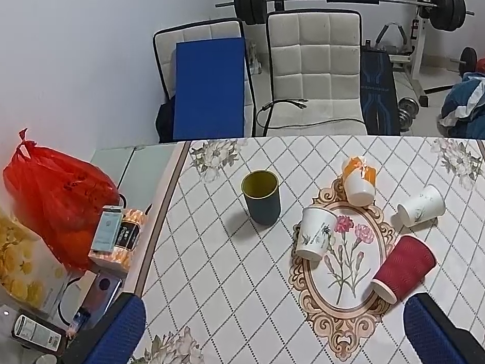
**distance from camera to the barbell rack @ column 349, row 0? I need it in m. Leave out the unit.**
1.660

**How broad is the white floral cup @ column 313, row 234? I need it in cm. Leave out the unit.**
5.9

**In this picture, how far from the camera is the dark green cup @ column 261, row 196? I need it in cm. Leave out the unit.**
64.7

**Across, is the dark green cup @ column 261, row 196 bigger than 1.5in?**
Yes.

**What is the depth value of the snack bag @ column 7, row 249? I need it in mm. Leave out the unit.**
461

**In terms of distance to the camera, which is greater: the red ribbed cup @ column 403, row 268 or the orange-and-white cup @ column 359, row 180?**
orange-and-white cup

